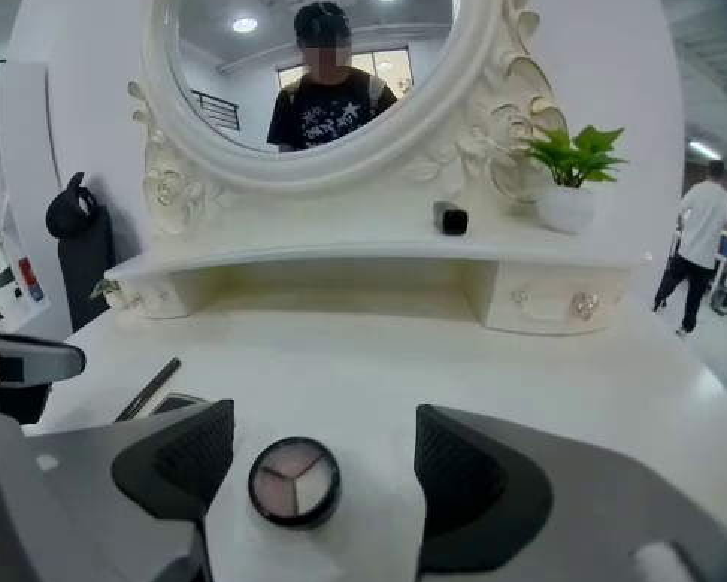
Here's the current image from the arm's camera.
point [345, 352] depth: 20 cm
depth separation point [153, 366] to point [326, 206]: 11 cm
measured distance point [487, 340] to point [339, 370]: 14 cm
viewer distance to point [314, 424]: 14 cm
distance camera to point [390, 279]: 32 cm
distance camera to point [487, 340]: 20 cm
